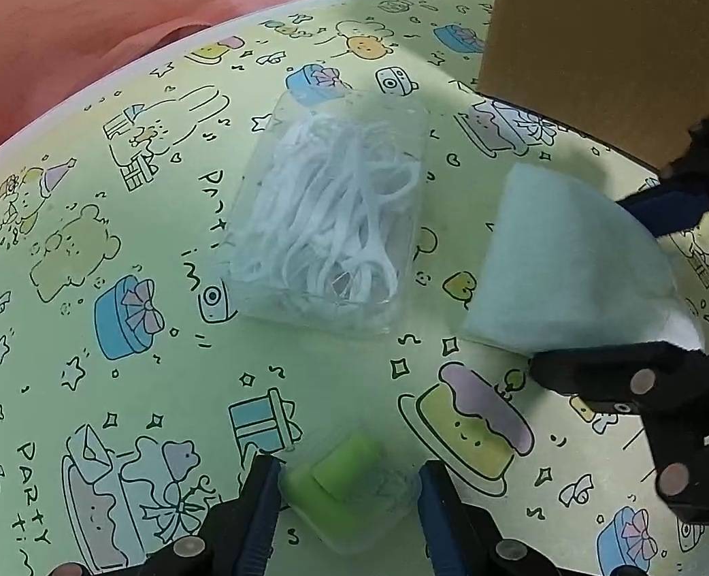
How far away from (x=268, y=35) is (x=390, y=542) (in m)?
0.280

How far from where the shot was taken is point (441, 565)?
0.080m

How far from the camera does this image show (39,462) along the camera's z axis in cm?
12.4

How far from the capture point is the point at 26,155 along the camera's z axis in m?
0.198

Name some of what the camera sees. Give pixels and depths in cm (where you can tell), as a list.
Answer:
- pink paper bag [22,28]
- round table [22,362]: 14.3 cm
- brown cardboard box [614,15]

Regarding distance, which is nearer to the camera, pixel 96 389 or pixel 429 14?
pixel 96 389

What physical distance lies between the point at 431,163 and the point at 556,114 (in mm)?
82

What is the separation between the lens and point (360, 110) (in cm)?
19.7

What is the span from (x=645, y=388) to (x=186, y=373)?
0.484 ft

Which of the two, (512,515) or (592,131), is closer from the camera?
(512,515)

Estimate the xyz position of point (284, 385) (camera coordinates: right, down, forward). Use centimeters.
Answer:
(-2.4, 3.3, 14.0)

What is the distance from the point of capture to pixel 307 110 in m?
0.196

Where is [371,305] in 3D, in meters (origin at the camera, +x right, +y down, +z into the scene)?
(0.006, 0.006, 0.143)

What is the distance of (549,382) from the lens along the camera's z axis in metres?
0.124

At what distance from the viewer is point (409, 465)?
0.420 feet

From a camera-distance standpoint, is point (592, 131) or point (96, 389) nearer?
point (96, 389)

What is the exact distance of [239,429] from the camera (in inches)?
5.23

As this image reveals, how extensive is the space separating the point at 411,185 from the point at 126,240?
0.414 ft
